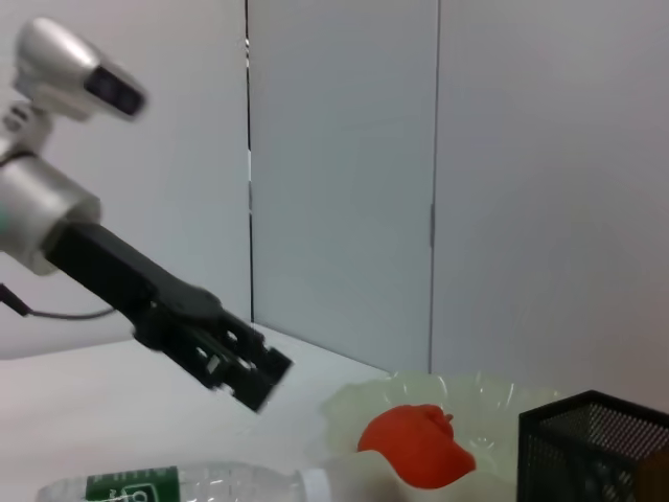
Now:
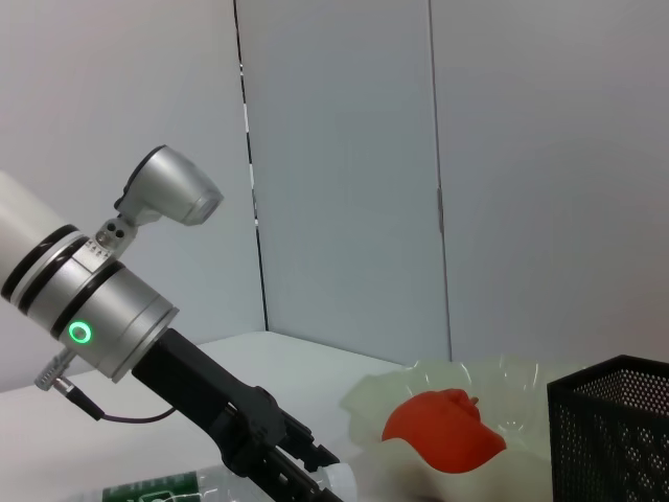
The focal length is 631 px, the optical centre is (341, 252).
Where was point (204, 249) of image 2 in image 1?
[196, 238]
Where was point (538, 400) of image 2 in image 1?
[511, 419]
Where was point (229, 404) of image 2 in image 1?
moved
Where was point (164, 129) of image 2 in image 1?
[166, 116]
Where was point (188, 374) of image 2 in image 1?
moved
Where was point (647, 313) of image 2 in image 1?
[622, 345]
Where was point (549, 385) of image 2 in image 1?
[521, 415]
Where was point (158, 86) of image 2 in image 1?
[163, 73]
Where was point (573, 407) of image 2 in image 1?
[541, 439]
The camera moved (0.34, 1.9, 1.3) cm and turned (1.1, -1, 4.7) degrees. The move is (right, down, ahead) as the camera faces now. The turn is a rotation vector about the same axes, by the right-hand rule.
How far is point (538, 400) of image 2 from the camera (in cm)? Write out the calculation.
Match in image 1: (511, 419)
Lens distortion: small
With the camera's turn undone = (511, 419) rotated by (-1.1, 1, -4.7) degrees = (538, 418)
Parallax in y = 418 - 400 = 18 px
Pixels from centre = 418 - 252 = 166 px
Depth = (focal length * move down - pixels from centre * move ahead) / parallax = (631 * 1.9 - 166 * 1.3) / 18 = (1198.9 - 215.8) / 18 = 983.1 / 18 = 54.6 cm
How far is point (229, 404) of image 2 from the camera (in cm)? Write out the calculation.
Match in image 1: it moved, so can't triangulate
Depth: about 38.0 cm
